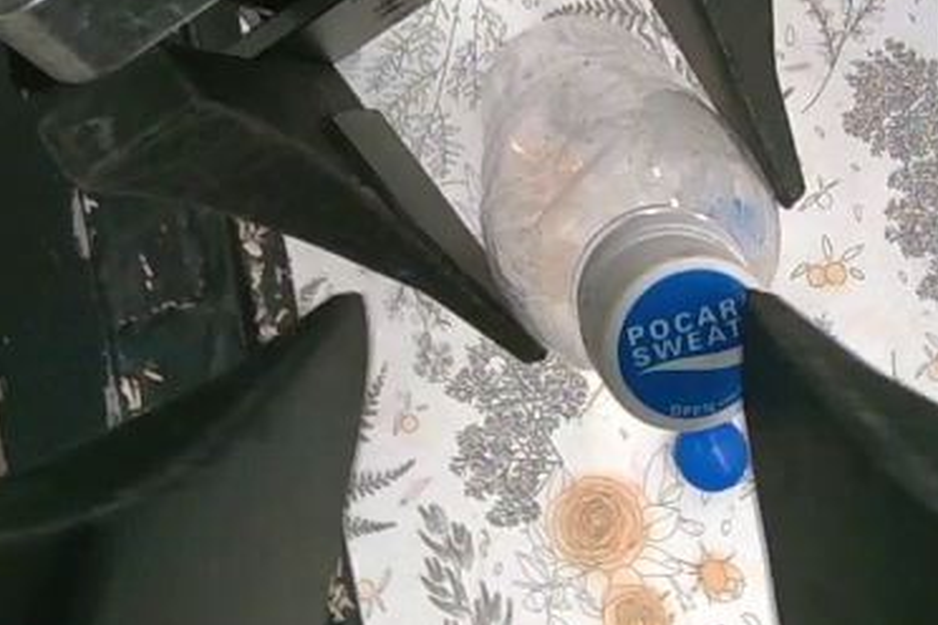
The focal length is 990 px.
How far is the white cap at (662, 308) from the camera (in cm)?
16.3
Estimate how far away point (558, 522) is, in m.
0.421
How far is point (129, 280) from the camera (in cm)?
44.4
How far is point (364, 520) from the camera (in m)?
0.426
